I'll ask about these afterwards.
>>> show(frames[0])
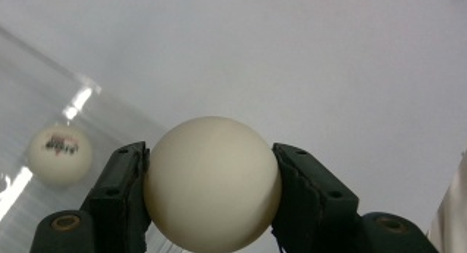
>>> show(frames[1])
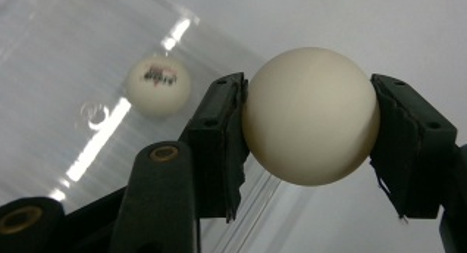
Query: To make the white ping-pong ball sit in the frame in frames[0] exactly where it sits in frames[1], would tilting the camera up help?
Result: no
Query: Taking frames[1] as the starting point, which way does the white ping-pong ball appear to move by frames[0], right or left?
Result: left
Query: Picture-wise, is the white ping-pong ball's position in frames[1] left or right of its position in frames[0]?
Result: right
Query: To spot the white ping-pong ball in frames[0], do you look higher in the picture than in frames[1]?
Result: no
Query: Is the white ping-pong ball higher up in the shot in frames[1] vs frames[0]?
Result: yes
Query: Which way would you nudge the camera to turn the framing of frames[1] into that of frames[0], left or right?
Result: right
